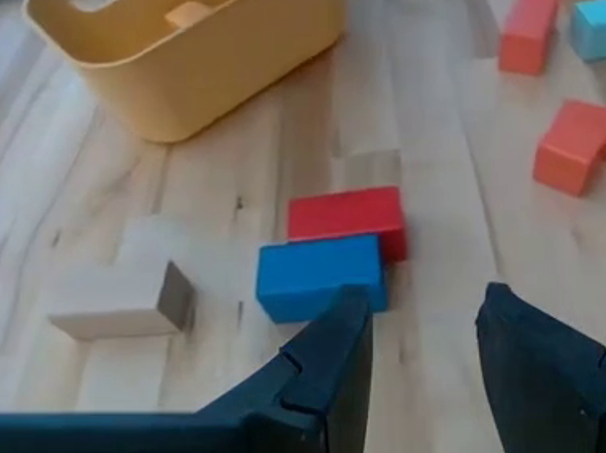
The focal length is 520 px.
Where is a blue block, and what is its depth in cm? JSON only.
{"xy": [307, 270], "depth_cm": 25.2}
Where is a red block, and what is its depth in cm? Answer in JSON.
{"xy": [346, 214], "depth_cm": 27.0}
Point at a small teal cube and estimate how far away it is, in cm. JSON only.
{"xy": [603, 15], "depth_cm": 34.1}
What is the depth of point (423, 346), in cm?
25.2
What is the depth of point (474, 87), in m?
0.359
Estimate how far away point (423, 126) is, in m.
0.342
